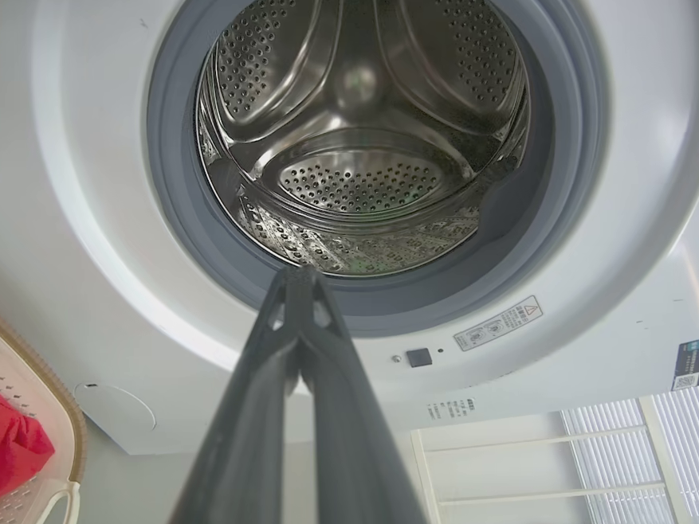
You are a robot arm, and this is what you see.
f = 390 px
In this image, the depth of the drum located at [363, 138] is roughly 0.690 m.
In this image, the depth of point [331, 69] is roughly 0.620 m.
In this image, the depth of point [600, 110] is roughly 0.282 m.
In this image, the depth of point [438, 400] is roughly 0.431 m.
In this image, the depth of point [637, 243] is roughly 0.331 m.
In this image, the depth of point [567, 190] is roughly 0.311 m.
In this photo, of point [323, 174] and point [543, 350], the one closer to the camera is point [543, 350].
